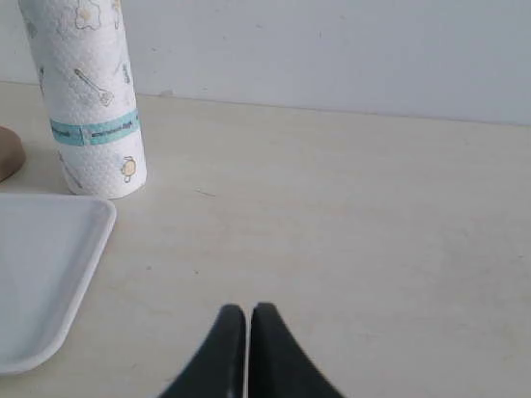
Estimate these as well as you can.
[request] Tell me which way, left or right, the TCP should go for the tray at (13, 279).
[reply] left
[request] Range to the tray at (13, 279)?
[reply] ~37.3 cm
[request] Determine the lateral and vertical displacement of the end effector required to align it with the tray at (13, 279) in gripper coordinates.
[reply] left 18.3 cm and down 10.8 cm
